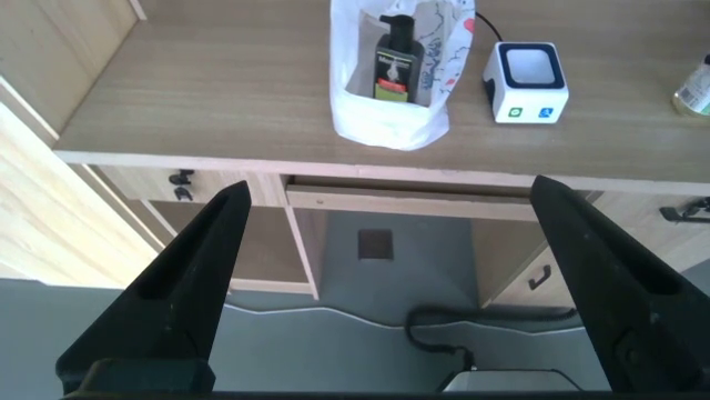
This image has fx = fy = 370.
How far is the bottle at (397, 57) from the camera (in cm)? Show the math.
Physical size: about 6.6 cm
Edges: (375, 55), (422, 60)
Size in pixels = sqrt((422 - 375)^2 + (60 - 55)^2) = 47 px
Distance = focal length * physical size / size in pixels = 370 * 6.6 / 47 = 52.0 cm
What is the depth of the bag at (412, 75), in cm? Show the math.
Physical size: about 17.2 cm
Edges: (330, 75), (459, 75)
Size in pixels = 459 - 330 = 129 px
Distance = focal length * physical size / size in pixels = 370 * 17.2 / 129 = 49.3 cm
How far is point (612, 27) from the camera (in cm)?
71.0
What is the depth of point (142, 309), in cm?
7.7
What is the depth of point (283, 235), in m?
1.128
